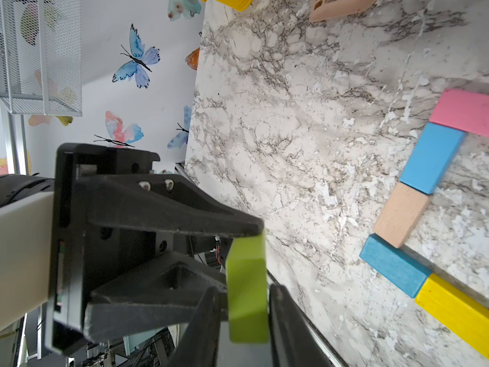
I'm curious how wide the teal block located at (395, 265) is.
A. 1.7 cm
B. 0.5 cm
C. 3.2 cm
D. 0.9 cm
C. 3.2 cm
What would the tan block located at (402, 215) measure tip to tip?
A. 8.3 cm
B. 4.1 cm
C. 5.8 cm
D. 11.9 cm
C. 5.8 cm
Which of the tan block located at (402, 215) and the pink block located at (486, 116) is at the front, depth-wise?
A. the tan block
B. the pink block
B. the pink block
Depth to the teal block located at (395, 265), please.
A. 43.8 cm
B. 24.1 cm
B. 24.1 cm
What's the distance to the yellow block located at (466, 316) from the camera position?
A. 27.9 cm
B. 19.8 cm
B. 19.8 cm
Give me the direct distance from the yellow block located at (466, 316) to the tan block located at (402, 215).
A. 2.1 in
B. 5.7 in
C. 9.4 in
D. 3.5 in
D. 3.5 in
